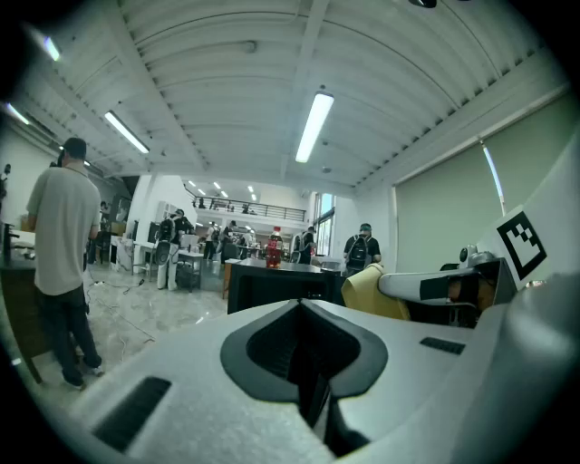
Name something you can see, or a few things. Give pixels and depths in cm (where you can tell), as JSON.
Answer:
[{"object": "container", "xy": [364, 294]}, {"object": "fridge", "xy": [271, 288], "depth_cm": 63.7}]

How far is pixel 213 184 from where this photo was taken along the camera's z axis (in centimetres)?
392.4

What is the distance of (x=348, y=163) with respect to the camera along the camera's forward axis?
7.911 ft

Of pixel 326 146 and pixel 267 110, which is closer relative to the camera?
pixel 267 110

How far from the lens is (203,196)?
406.6cm

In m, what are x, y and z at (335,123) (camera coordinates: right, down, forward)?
(0.598, -1.503, 1.563)

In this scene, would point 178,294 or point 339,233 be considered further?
point 339,233

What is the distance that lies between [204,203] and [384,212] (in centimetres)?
512.8

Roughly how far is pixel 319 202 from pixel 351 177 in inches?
65.22

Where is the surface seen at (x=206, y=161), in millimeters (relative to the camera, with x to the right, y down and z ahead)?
(-1984, -1611, 2638)

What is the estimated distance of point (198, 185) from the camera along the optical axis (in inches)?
152.99

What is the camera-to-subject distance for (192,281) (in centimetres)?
257.1

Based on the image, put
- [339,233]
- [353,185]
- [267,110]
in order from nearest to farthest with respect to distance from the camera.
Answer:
[267,110], [353,185], [339,233]

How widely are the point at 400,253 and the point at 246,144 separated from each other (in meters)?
3.406

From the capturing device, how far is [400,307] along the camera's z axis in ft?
0.398

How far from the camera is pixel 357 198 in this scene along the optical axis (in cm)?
317.8

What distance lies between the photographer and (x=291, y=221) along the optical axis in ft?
14.427

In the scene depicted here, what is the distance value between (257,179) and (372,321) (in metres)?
3.266
